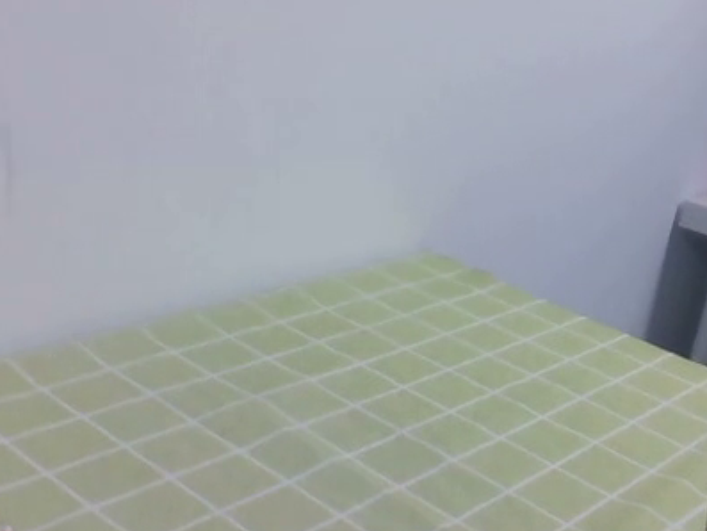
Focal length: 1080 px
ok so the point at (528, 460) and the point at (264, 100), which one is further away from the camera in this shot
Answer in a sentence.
In terms of distance to the camera, between the point at (528, 460) and the point at (264, 100) the larger belongs to the point at (264, 100).
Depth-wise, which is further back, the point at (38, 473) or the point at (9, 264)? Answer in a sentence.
Looking at the point at (38, 473) and the point at (9, 264), the one further back is the point at (9, 264).
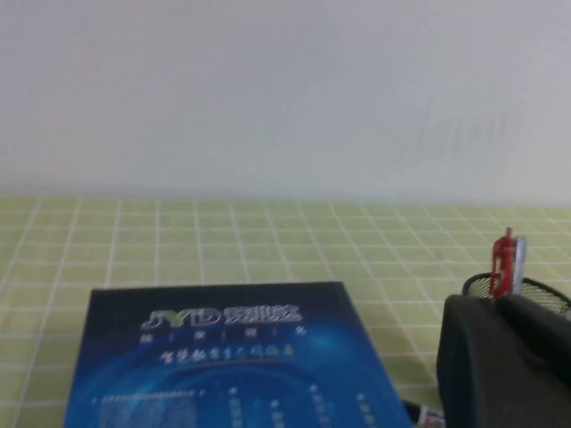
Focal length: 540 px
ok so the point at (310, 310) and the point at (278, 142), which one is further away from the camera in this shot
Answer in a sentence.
In terms of distance to the camera, between the point at (310, 310) and the point at (278, 142) the larger belongs to the point at (278, 142).
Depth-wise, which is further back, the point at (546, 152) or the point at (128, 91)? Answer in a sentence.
Looking at the point at (546, 152) and the point at (128, 91), the one further back is the point at (546, 152).
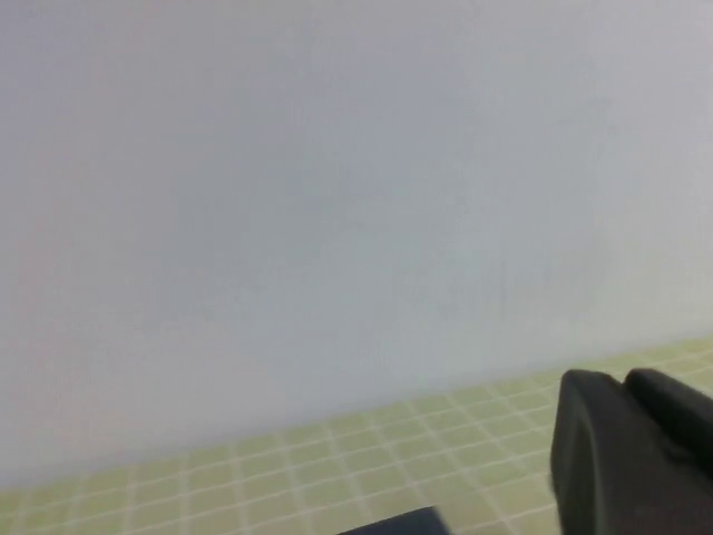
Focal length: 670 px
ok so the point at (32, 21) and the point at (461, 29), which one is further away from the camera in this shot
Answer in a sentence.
In terms of distance to the camera, between the point at (32, 21) and the point at (461, 29) the larger belongs to the point at (461, 29).
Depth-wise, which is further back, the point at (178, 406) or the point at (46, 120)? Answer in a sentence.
Looking at the point at (178, 406) and the point at (46, 120), the one further back is the point at (178, 406).
